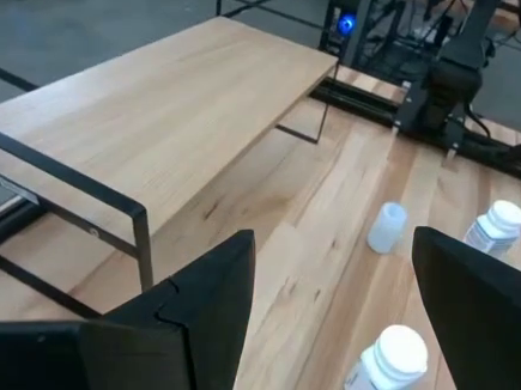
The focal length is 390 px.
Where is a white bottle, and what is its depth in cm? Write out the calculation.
Pixel: (392, 366)
Opposite edges: (361, 357), (426, 357)
Apparent size = 426 − 361 = 65 px
Physical size ≈ 5.2 cm
Depth = focal length × physical size ÷ apparent size = 390 × 5.2 ÷ 65 = 31.2 cm
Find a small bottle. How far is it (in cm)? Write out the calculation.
Pixel: (386, 230)
Opposite edges: (375, 221), (402, 235)
Apparent size = √((402 − 375)² + (235 − 221)²) = 30 px
Physical size ≈ 3.5 cm
Depth = focal length × physical size ÷ apparent size = 390 × 3.5 ÷ 30 = 45.5 cm
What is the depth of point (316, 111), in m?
0.717
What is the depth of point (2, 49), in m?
2.372
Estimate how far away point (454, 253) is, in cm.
8.6
